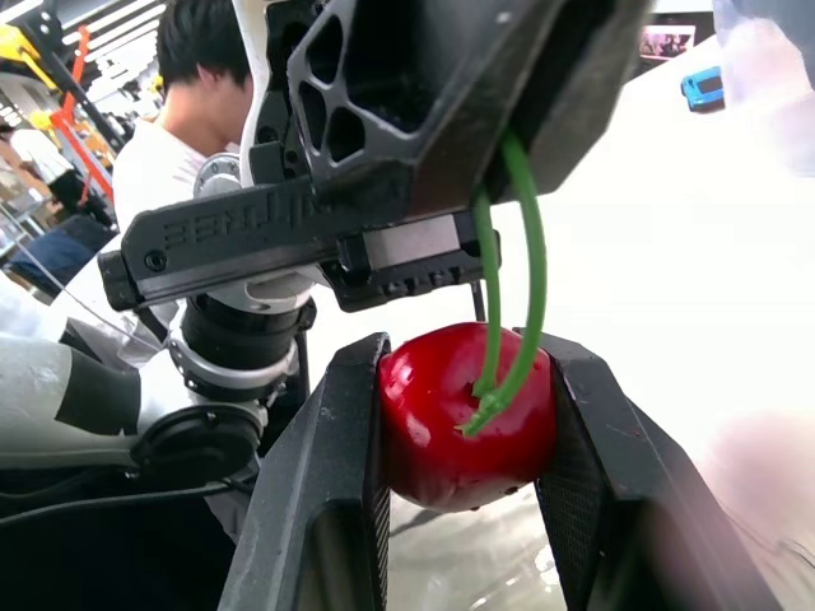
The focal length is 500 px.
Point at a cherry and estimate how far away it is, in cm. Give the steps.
Position in the image: (465, 414)
Edge pixels: (462, 322), (474, 508)
Size in pixels = √((474 − 462)² + (508 − 322)²) = 186 px
True size ≈ 2.8 cm
Distance = focal length × true size ÷ size in pixels = 500 × 2.8 ÷ 186 = 7.5 cm
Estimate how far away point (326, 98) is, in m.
0.067
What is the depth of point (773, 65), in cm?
36.5
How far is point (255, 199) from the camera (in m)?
0.099
